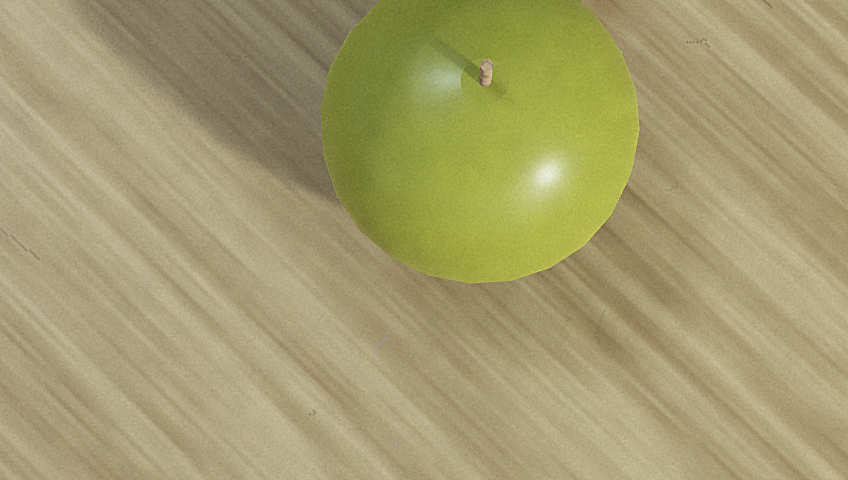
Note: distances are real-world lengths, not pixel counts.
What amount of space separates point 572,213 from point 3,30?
0.479 feet

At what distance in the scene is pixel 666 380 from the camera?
517 mm

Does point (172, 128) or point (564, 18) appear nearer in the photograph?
point (564, 18)

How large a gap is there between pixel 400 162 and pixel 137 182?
8.2 centimetres

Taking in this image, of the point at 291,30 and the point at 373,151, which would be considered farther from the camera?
the point at 291,30

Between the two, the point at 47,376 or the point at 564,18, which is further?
the point at 47,376

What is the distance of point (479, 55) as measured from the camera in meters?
0.47

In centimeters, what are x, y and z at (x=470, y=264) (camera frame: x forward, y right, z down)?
(48.2, 1.0, 0.5)

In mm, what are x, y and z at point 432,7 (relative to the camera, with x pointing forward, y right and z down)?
(476, 2, -48)

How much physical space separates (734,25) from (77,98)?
0.15 metres

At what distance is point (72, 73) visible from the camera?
0.53m

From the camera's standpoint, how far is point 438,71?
469mm

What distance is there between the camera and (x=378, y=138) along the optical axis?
1.550 ft

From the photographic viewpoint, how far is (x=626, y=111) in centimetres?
48.3

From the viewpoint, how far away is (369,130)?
1.555 feet

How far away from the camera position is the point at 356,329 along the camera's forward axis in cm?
51.9

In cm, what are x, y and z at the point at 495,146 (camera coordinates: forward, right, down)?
(46.6, 1.4, -1.9)

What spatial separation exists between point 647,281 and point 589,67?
0.07 meters

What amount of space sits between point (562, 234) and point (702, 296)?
0.06 m

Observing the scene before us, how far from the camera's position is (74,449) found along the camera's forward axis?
0.51 meters

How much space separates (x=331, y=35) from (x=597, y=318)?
0.09 meters
